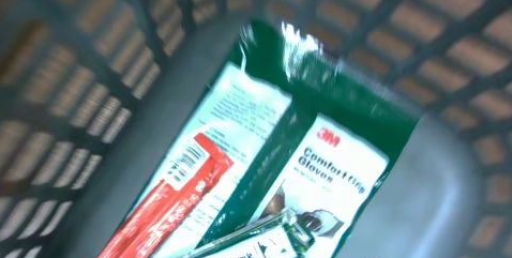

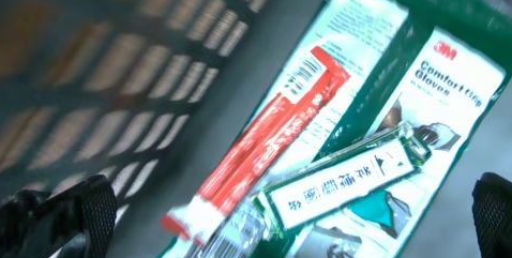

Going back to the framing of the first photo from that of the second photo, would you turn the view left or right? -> right
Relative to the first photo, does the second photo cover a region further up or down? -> down
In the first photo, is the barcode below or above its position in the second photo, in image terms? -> below
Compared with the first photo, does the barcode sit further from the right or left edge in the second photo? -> left
